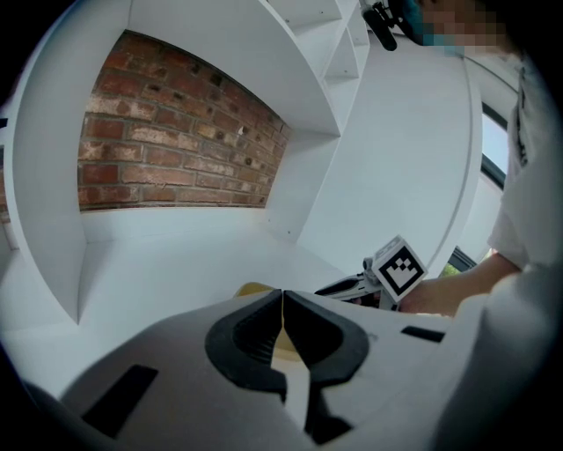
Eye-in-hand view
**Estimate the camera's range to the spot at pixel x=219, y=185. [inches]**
About 20.2 inches.

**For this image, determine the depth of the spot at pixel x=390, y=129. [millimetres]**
About 370 millimetres.

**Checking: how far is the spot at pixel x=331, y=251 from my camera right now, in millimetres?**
About 549 millimetres.

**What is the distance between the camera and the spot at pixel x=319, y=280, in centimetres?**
About 41.7 centimetres.

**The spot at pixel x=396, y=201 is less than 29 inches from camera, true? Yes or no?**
Yes.

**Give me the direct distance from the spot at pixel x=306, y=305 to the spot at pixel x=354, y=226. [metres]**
About 0.506 metres.

